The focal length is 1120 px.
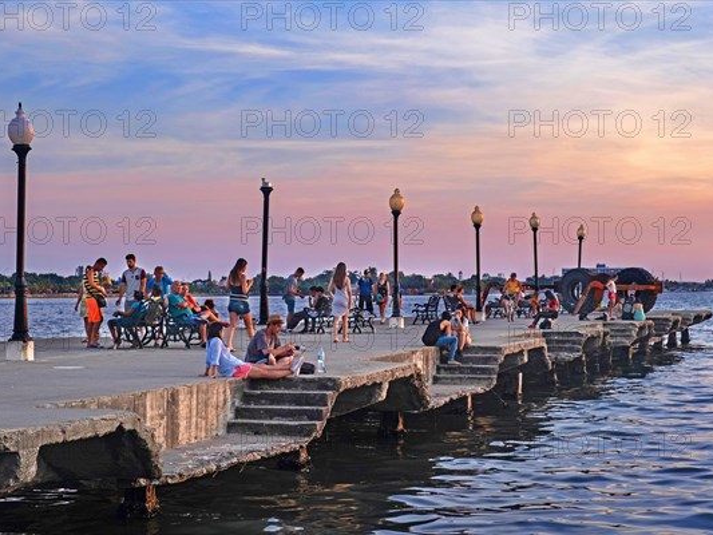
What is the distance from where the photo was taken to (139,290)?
21.0 metres

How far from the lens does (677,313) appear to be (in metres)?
53.3

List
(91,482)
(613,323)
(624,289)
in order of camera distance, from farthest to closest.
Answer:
(624,289) → (613,323) → (91,482)

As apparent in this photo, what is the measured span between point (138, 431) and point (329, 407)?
3590 millimetres

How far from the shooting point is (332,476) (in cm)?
1531

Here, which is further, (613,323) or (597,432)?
(613,323)

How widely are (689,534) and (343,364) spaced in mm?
5633

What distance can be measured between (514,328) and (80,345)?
14894 millimetres

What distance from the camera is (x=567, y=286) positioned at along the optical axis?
51.1 meters

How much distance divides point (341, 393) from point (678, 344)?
4383cm

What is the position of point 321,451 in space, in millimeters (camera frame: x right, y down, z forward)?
(-543, 2873, 17431)

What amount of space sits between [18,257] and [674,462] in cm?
1132

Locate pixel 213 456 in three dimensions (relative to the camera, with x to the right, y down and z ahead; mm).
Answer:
(-1551, 2052, 12116)

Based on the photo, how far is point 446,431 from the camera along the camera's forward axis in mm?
20495

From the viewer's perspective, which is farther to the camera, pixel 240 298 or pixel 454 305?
pixel 454 305

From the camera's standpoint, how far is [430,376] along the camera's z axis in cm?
2123

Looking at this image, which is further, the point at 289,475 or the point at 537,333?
the point at 537,333

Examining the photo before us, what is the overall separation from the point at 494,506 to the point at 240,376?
3.62 metres

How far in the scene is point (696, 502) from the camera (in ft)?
48.9

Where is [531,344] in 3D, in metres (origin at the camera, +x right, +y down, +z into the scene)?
(3.95, 1.73, 25.07)

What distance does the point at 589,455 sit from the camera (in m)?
18.8

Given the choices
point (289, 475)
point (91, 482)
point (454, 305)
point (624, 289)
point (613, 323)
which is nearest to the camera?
point (91, 482)

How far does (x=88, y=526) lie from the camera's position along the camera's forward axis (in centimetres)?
1168
